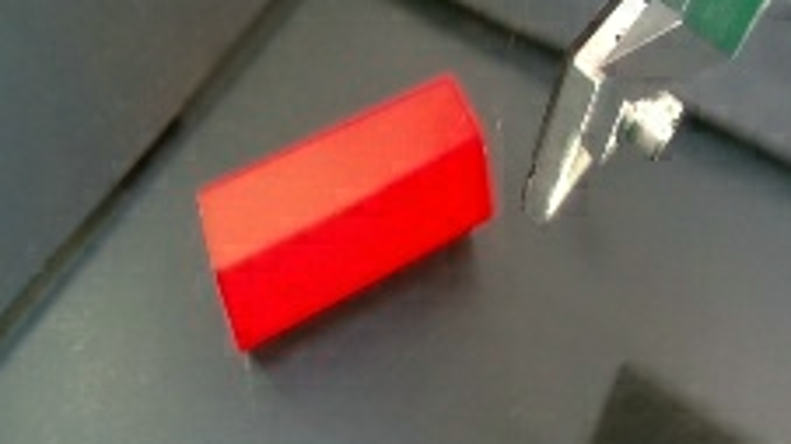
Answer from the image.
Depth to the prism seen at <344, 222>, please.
Its depth is about 18.8 centimeters.
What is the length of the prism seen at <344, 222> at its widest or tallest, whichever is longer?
It measures roughly 10.1 centimeters.
